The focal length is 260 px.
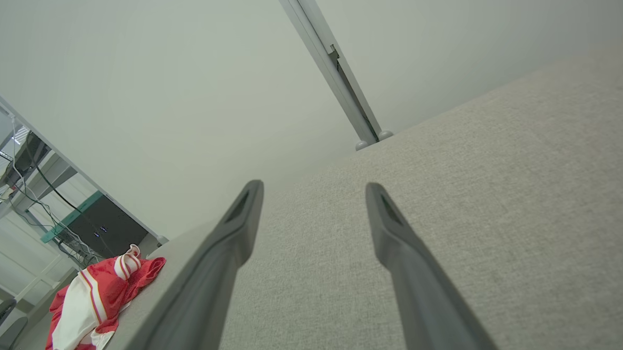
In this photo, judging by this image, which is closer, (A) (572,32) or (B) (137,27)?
(A) (572,32)

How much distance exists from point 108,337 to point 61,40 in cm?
80.8

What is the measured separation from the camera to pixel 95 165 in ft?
3.16

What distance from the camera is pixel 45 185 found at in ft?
4.19

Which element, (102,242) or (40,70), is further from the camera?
(102,242)

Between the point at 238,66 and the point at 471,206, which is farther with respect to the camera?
the point at 238,66

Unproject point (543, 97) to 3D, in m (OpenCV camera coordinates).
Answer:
(0.263, -0.088, 0.276)

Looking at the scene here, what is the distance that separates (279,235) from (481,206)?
0.23m

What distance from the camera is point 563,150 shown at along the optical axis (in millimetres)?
206

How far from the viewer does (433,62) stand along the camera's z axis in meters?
0.58

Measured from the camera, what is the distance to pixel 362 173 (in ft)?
1.17

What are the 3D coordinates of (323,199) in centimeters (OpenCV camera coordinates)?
(1.7, 3.4, 35.5)

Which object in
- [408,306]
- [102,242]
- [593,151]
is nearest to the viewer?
[408,306]

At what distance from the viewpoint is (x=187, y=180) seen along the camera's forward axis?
0.93 metres

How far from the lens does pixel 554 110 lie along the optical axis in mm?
248

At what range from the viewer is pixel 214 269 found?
0.226 feet

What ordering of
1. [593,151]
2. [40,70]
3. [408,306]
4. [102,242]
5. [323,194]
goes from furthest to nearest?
[102,242]
[40,70]
[323,194]
[593,151]
[408,306]

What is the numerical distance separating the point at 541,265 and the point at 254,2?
0.68m

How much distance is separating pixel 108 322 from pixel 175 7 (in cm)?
67.8

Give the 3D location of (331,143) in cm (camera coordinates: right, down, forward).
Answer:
(5.9, -9.3, 74.9)

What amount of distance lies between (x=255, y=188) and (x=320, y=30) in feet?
1.97

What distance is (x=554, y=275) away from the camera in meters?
0.15
